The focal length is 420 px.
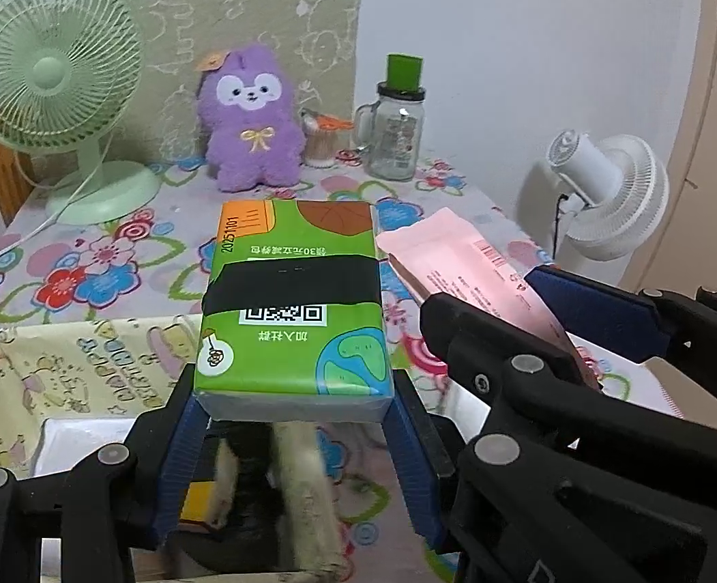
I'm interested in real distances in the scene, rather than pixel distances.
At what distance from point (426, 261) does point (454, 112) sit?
0.718 m

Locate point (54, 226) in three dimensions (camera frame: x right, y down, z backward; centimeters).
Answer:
(-39.7, -8.3, -44.3)

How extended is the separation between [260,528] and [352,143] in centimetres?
66.5

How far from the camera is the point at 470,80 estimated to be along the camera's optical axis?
719 mm

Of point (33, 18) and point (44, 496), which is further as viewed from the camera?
point (33, 18)

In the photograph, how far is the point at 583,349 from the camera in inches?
15.15

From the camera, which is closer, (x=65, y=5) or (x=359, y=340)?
(x=359, y=340)

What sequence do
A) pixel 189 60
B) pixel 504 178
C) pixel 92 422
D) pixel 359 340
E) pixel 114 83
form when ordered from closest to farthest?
pixel 359 340, pixel 92 422, pixel 114 83, pixel 189 60, pixel 504 178

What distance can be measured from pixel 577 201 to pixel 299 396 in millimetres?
865

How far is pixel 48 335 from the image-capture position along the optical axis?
0.196 metres

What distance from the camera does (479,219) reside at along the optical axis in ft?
1.859

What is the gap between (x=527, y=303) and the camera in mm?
135

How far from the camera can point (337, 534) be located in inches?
5.82

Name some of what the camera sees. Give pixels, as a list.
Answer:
- black band [295, 281]

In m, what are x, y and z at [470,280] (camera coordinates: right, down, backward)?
(0.038, -0.003, -0.137)

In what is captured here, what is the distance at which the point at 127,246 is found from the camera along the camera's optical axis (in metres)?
0.432

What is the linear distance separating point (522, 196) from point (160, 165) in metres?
0.802

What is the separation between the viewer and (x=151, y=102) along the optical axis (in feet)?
1.820
